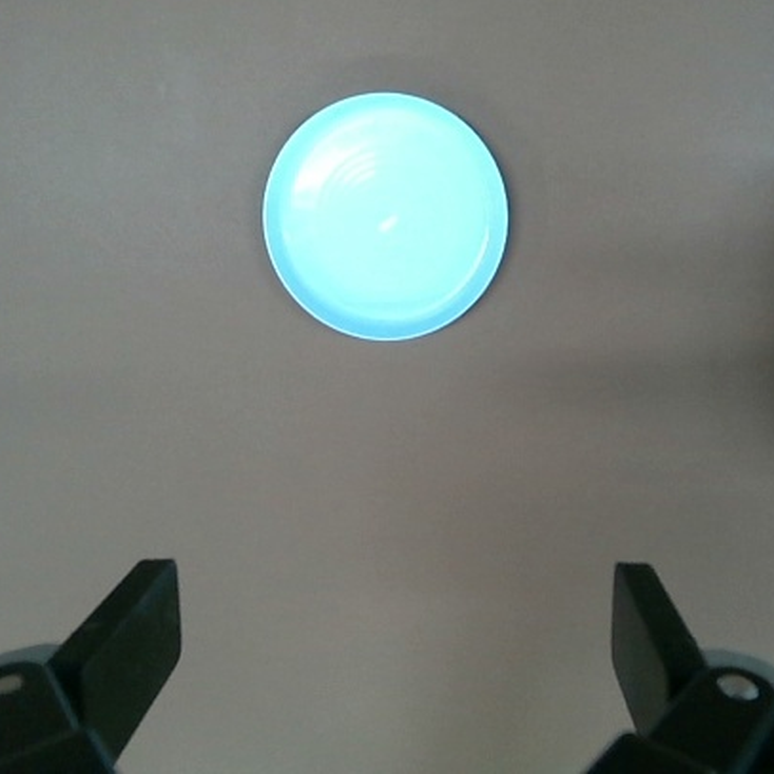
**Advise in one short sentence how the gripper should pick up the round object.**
Grip it gently by its rim and keep it level while lifting.

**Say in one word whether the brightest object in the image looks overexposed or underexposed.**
Overexposed

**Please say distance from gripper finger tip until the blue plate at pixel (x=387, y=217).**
42.9 cm

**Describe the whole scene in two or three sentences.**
A round, light blue plate with a shiny surface lies on a plain grey-brown surface. Two dark gripper fingers reach in from the bottom left and bottom right corners. Nothing is held between them.

